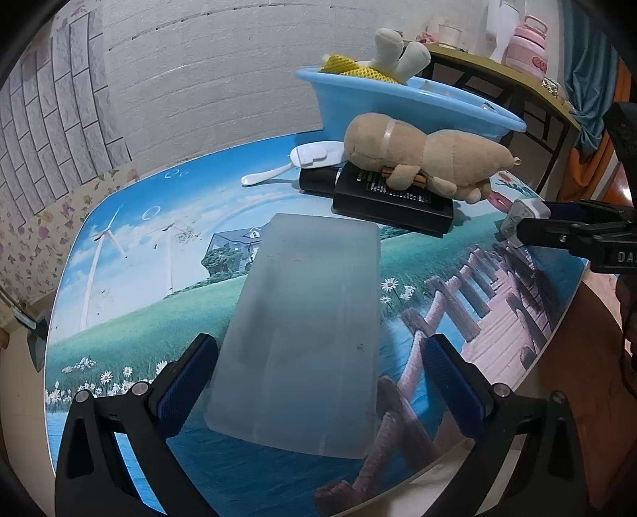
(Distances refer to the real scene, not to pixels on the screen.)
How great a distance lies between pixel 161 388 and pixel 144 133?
799 mm

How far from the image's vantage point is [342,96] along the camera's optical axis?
158mm

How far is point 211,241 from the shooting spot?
163 mm

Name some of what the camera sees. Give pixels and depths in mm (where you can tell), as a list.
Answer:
- flat black rectangular case [394, 201]: 156 mm
- round light-blue plastic basin [398, 105]: 134 mm
- frosted translucent plastic box [303, 334]: 117 mm
- white plush toy [398, 52]
- white plastic spoon [279, 169]: 205 mm
- tan plush toy animal [422, 153]: 134 mm

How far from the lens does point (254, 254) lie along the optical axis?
0.507 ft

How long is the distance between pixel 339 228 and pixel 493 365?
132 mm

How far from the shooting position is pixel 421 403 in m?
0.094

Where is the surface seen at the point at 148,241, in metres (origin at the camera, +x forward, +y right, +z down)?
(0.165, -0.142, -0.020)

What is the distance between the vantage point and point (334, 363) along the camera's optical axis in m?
0.108

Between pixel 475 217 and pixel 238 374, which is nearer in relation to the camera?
pixel 238 374

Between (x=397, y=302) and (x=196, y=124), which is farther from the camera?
(x=196, y=124)

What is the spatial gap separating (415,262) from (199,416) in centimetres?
15.2

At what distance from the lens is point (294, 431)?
0.285 feet

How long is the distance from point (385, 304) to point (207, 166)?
244mm

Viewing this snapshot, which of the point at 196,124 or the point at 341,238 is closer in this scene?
the point at 341,238

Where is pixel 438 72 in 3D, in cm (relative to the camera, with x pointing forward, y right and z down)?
(62.9, 45.0, -73.5)

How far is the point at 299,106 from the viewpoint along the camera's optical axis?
27.38 inches

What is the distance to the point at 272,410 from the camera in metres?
0.093
